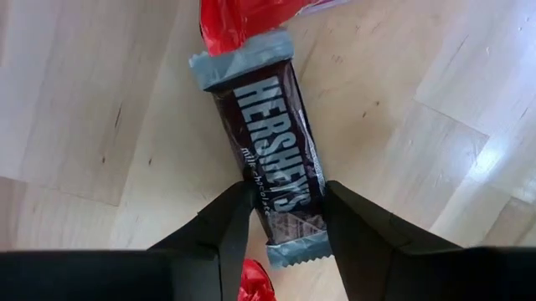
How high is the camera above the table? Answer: About 9.1cm
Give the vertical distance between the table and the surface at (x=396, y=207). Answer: About 0.0cm
